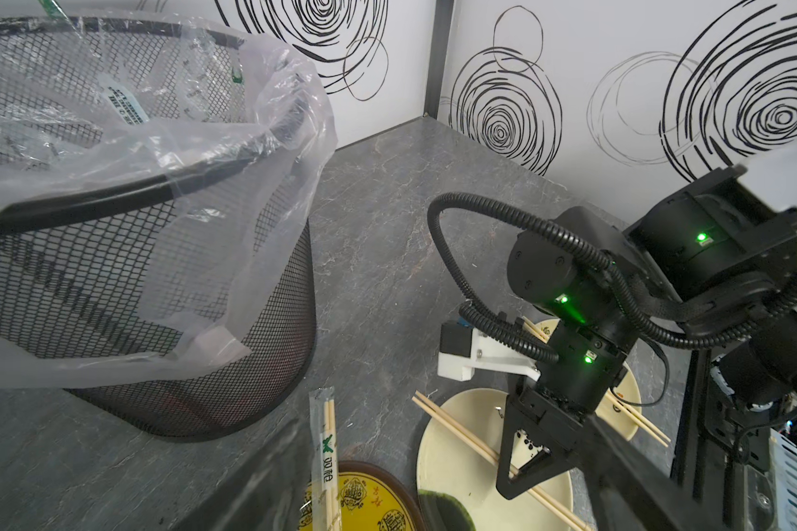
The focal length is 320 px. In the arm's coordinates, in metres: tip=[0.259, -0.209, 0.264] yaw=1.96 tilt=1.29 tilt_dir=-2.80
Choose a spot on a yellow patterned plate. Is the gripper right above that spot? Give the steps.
Yellow patterned plate: pixel (375, 500)
Spot straight below the gripper: below the image
Error right in the image ≈ -0.020 m
Error up in the image ≈ 0.029 m
Image right, in the arm's axes = (cos(yaw), sin(yaw)) = (cos(1.96), sin(1.96)) = (-0.379, 0.925)
Image up, in the arm's axes = (-sin(yaw), cos(yaw)) = (-0.925, -0.379)
Move = error right · image right + error up · image up = -0.020 · (-0.379, 0.925) + 0.029 · (-0.925, -0.379) = (-0.019, -0.029) m
Goal = tip + move = (0.259, -0.209) + (-0.019, -0.029) = (0.240, -0.238) m
Distance to move = √((-0.019)² + (-0.029)²) = 0.035 m
Lined up (within 0.02 m)? 0.035 ≥ 0.02, so no
